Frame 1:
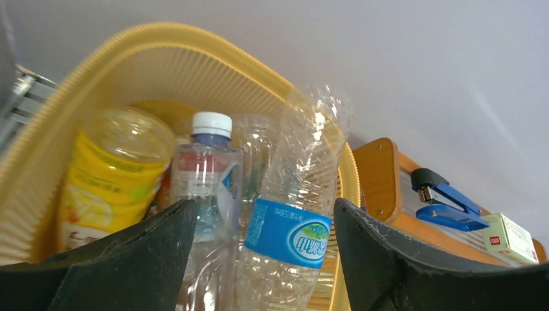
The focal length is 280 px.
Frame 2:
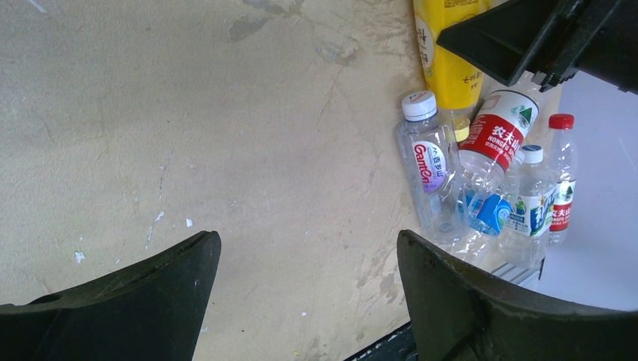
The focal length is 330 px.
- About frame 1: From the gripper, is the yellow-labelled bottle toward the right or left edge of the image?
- left
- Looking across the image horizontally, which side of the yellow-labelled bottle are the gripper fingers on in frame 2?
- left
